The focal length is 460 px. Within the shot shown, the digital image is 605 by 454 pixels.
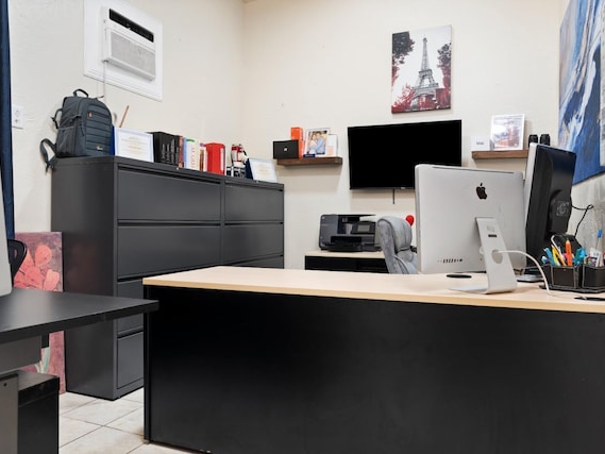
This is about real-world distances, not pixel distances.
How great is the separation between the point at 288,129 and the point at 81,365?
2943mm

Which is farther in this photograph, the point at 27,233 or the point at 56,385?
the point at 27,233

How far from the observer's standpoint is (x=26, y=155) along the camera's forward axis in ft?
8.96

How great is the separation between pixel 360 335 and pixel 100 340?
5.65 feet

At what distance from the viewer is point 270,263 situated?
14.7 ft

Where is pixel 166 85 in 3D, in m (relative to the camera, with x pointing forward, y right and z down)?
(3.86, -1.13, -1.17)

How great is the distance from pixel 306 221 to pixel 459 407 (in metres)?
3.26

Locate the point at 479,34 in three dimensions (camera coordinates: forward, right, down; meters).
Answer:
(4.07, 1.56, -1.70)

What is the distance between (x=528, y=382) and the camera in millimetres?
1481

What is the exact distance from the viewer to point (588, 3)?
92.9 inches

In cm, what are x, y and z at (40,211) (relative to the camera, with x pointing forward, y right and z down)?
(280, -157, -10)

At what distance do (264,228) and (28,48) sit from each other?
230 cm

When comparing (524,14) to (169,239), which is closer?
(169,239)

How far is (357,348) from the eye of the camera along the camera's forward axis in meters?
1.69

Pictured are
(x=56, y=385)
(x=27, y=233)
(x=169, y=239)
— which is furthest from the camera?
(x=169, y=239)

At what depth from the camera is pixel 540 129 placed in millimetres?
3883

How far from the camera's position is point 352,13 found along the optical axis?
4525 mm

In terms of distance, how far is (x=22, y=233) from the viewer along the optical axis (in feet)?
8.63

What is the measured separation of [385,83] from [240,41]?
1659 millimetres

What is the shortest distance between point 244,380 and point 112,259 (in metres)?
1.23

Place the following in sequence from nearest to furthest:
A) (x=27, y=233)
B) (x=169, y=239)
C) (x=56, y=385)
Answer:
(x=56, y=385) → (x=27, y=233) → (x=169, y=239)

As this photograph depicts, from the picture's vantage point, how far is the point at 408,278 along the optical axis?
207 centimetres

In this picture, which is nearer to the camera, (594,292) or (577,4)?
(594,292)
